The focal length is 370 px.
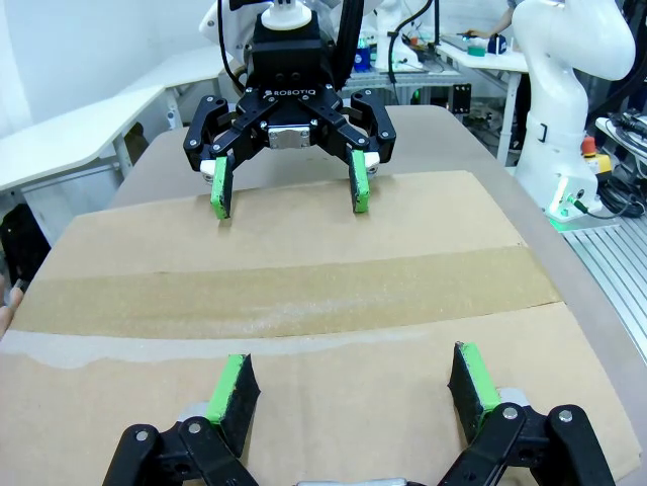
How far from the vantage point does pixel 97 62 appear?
158.1cm

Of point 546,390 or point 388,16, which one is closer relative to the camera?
point 546,390

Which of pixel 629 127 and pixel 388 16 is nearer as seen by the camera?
pixel 629 127

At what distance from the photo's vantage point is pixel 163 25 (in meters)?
2.275

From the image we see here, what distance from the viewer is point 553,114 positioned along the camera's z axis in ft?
1.659

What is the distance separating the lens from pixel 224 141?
0.243 meters

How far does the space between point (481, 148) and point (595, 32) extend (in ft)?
0.905

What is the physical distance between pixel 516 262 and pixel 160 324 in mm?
194

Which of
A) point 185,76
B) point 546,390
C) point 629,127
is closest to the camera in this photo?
point 546,390

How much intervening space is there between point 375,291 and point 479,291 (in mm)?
55

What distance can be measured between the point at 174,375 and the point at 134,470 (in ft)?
0.247

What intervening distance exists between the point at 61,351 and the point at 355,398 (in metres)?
0.156

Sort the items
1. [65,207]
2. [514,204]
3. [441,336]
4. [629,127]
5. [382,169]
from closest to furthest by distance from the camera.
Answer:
[441,336] < [514,204] < [382,169] < [629,127] < [65,207]

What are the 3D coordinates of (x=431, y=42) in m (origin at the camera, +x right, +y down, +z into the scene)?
(0.606, -1.161, 1.781)

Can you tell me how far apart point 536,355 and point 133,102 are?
46.39 inches

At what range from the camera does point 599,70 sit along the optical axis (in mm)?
388

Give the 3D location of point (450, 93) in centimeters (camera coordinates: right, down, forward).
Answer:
(56.9, -69.4, 148.0)

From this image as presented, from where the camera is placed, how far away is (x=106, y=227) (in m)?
0.246

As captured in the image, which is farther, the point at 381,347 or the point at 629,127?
the point at 629,127

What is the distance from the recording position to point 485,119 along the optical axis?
8.989 ft

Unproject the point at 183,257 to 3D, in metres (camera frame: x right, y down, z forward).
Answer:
(-0.087, 0.006, 0.217)

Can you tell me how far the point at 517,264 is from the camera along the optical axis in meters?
0.185

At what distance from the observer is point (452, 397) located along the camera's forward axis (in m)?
0.130
